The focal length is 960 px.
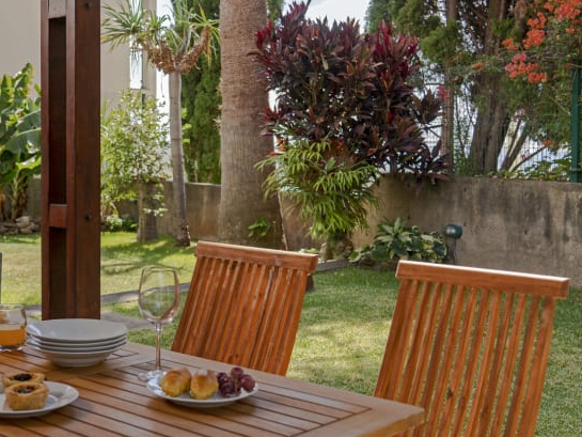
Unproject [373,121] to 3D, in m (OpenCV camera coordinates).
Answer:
(0.76, -0.92, 9.18)

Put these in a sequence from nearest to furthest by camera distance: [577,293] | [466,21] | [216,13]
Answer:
[577,293]
[466,21]
[216,13]

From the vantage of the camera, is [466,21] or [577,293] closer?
[577,293]

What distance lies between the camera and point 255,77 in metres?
9.73

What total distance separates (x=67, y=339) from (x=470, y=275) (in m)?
1.14

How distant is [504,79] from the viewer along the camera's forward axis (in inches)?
364

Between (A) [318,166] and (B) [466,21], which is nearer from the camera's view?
(A) [318,166]

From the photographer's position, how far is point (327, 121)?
30.0 feet

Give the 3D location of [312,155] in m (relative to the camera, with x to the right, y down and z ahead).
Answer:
(0.19, -0.60, 9.16)

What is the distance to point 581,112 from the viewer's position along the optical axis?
8592mm

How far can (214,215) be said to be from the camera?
12.6 meters

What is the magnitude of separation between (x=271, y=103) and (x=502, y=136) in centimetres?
245

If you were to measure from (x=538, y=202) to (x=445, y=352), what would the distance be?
620 cm

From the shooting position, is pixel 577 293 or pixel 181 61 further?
pixel 181 61

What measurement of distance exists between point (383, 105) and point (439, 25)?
10.2 ft

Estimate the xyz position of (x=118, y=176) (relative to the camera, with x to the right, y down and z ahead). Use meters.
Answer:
(-2.34, -0.56, 12.79)

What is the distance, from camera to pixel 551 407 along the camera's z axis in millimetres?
5156

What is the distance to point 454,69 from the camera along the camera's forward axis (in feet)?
31.3

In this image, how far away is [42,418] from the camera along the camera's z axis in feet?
6.78

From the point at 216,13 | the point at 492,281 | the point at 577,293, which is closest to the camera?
the point at 492,281

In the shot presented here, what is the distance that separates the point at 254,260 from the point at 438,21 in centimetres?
920

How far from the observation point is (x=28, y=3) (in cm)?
1846

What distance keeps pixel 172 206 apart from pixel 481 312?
9.96 m
